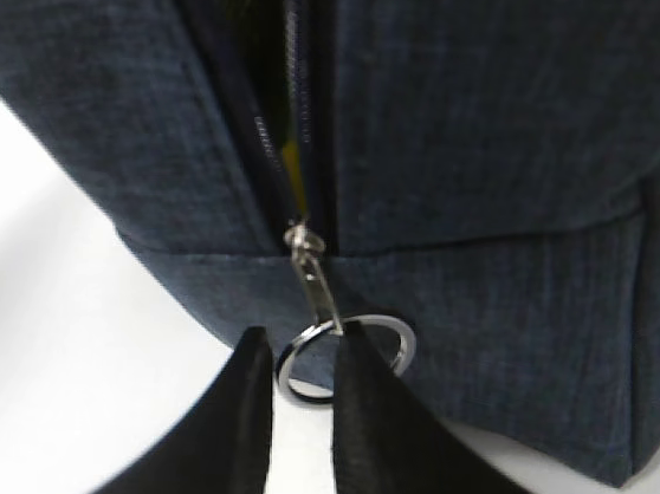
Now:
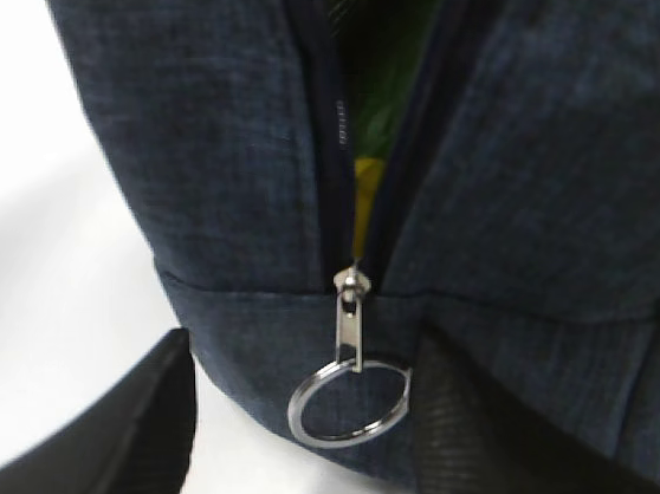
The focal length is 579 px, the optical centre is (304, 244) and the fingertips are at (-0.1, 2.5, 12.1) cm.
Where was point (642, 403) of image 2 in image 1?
[650, 297]
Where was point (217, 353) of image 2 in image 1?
[204, 313]
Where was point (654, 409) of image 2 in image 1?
out of view
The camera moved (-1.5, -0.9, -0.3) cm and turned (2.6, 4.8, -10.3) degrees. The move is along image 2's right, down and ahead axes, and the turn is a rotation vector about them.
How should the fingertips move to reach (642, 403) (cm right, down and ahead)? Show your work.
In image 1: (650, 297)
Lens distortion: small
With the camera's turn undone = (650, 297) rotated by (-2.6, -4.8, 10.3) degrees = (573, 375)
Shift in x = 573 − 642 = -69 px
Pixels from centre = 573 − 304 = 269 px
Depth = (focal length × move right − pixels from centre × move ahead) ÷ shift = (579 × (-1.5) − 269 × (-0.3)) ÷ (-69) = (-868.5 − (-80.7)) ÷ (-69) = -787.8 ÷ (-69) = 11.4 cm
Right of the camera = (x − centre x) × depth ÷ focal length = (642 − 304) × 11.4 ÷ 579 = 6.7 cm
Down from the camera = (y − centre y) × depth ÷ focal length = (403 − 244) × 11.4 ÷ 579 = 3.1 cm
From the fingertips = (right, down, depth) − fingertips = (6.7, 3.1, 11.4) − (-0.1, 2.5, 12.1) = (6.8, 0.6, -0.7) cm
Would closing now pinch that exact spot? no
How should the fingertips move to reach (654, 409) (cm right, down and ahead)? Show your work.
In image 1: out of view, so can't triangulate
Estimated depth ≈ 11.7 cm
Right of the camera = (x − centre x) × depth ÷ focal length = (654 − 304) × 11.7 ÷ 579 = 7.1 cm
Down from the camera = (y − centre y) × depth ÷ focal length = (409 − 244) × 11.7 ÷ 579 = 3.3 cm
From the fingertips = (right, down, depth) − fingertips = (7.1, 3.3, 11.7) − (-0.1, 2.5, 12.1) = (7.2, 0.8, -0.4) cm
Would closing now pinch that exact spot? no
